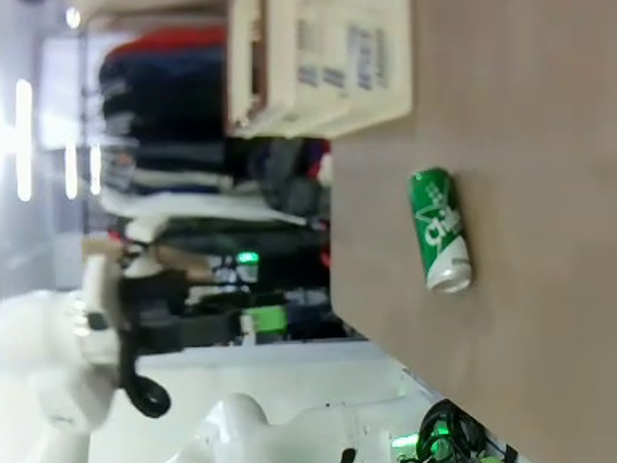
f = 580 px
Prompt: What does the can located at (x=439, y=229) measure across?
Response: ~50 millimeters

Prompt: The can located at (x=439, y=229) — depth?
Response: ~619 millimeters

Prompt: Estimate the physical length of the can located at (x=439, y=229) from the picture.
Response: ~141 millimeters

